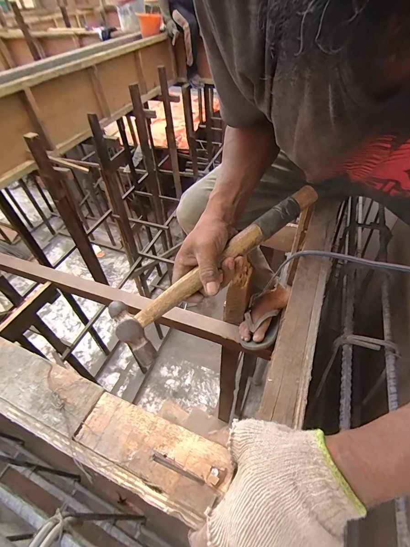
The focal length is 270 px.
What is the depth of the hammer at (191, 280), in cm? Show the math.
Opposite edges: (134, 356), (307, 186)
True size across the line of sight ≈ 33.3 cm
Apparent size = sqrt((307 - 134)^2 + (356 - 186)^2) = 243 px
Depth = focal length * true size / apparent size = 270 * 33.3 / 243 = 37.0 cm
